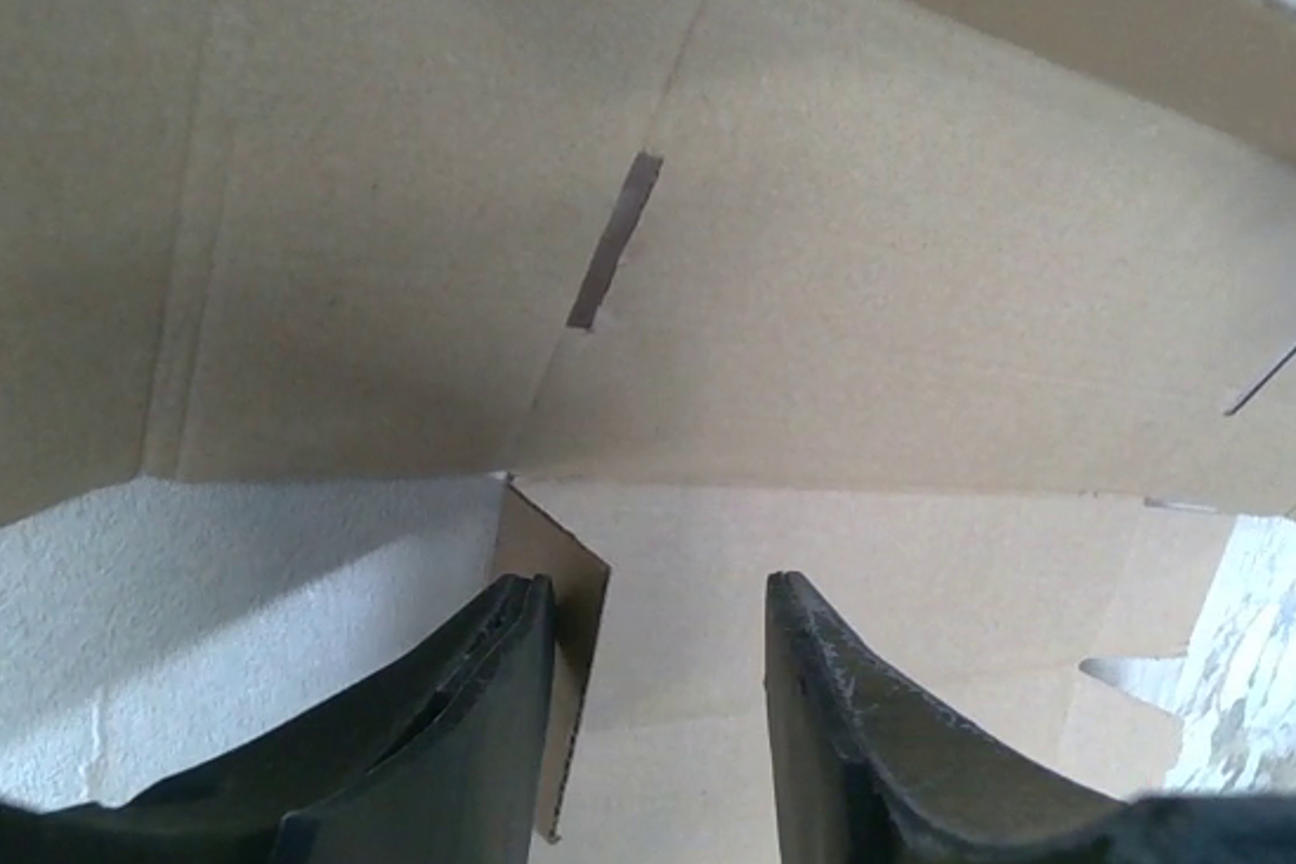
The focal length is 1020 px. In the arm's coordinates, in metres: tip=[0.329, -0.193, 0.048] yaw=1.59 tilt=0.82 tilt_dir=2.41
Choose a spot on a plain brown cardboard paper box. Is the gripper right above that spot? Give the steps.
Plain brown cardboard paper box: at (154, 192)
Going straight down, the gripper lands at: (560, 537)
Gap right in the picture ≈ -0.055 m
Gap up in the picture ≈ 0.058 m
Picture right, in the arm's axes = (cos(yaw), sin(yaw)) = (cos(1.59), sin(1.59)) = (-0.019, 1.000)
Picture up, in the arm's axes = (-sin(yaw), cos(yaw)) = (-1.000, -0.019)
Move = gap right × picture right + gap up × picture up = -0.055 × (-0.019, 1.000) + 0.058 × (-1.000, -0.019) = (-0.057, -0.056) m
New position = tip + move = (0.329, -0.193) + (-0.057, -0.056) = (0.272, -0.249) m
Distance to move = √((-0.057)² + (-0.056)²) = 0.080 m
Lined up (within 0.02 m)? 0.080 ≥ 0.02, so no
